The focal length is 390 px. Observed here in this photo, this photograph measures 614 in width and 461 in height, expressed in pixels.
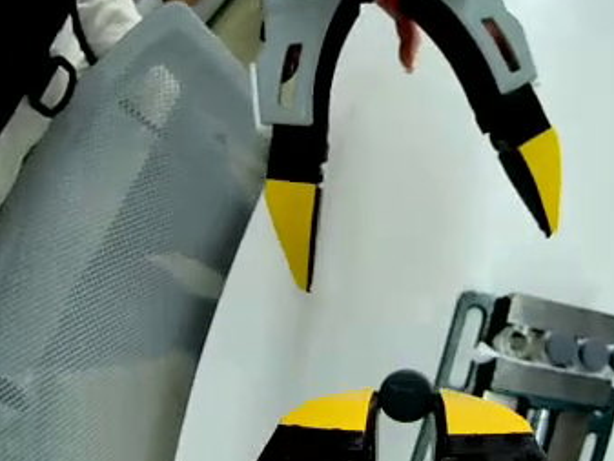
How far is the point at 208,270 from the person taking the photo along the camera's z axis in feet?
1.141

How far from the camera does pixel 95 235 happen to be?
10.52 inches

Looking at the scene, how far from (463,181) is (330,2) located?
7.83 inches

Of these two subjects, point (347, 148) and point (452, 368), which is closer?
point (452, 368)

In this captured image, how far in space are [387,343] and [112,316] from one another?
0.213m

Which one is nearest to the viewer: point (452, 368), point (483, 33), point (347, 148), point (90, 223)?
point (483, 33)

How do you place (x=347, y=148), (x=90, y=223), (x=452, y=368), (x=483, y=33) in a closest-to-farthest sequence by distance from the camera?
(x=483, y=33) < (x=452, y=368) < (x=90, y=223) < (x=347, y=148)

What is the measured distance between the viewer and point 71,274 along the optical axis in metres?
0.252

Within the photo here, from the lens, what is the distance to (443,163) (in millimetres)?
295

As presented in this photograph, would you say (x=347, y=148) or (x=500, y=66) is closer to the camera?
(x=500, y=66)

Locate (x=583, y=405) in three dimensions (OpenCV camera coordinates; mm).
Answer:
(158, 112, 172)

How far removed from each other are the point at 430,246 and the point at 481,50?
0.543ft

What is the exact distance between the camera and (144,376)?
0.292 meters

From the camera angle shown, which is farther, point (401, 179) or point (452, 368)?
point (401, 179)

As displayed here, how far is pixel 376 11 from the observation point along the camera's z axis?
38.1 cm

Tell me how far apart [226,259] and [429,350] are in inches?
7.95

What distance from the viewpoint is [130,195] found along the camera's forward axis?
28.9 cm

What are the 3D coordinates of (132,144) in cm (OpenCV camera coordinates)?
(-14.2, -6.4, 28.2)

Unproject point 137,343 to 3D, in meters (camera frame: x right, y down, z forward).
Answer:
(-0.144, 0.093, 0.291)

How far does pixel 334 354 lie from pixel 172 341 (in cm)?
14.8

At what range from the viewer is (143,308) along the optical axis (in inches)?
11.70

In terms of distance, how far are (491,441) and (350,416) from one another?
3.5cm

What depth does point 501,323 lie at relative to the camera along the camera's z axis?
207 mm
